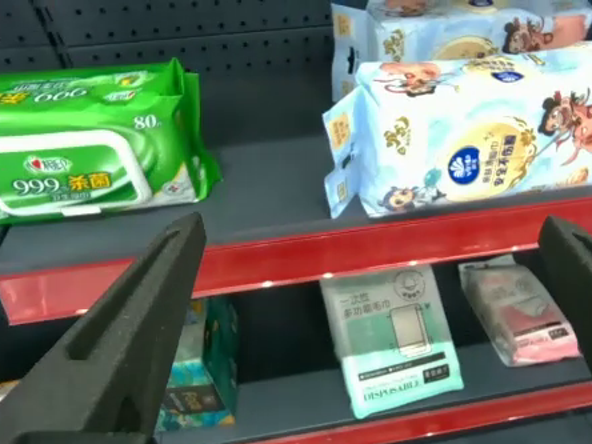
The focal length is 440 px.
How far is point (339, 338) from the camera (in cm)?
64.0
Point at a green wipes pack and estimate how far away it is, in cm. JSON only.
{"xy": [56, 144], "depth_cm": 29.6}
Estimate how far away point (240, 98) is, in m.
0.493
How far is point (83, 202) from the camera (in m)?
0.335
